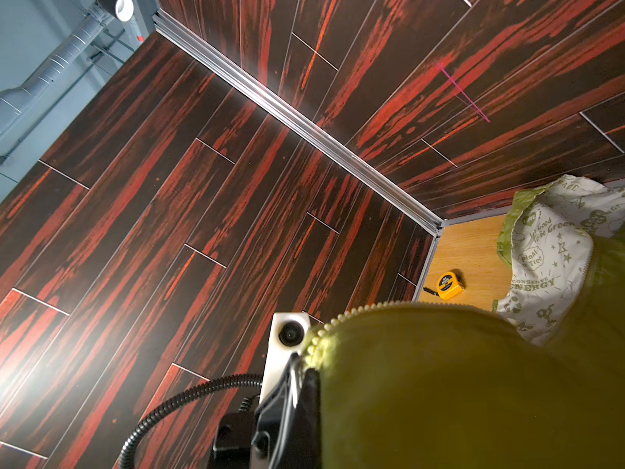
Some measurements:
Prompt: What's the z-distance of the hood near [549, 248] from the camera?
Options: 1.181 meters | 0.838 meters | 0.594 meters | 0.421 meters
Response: 0.421 meters

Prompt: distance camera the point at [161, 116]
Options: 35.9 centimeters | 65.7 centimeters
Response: 65.7 centimeters

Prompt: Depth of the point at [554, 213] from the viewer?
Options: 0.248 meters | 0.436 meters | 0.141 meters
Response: 0.436 meters

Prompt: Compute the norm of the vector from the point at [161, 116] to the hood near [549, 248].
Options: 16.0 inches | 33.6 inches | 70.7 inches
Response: 33.6 inches

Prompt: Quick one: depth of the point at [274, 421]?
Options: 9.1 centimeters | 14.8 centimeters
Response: 14.8 centimeters

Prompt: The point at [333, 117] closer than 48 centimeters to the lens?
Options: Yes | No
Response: No

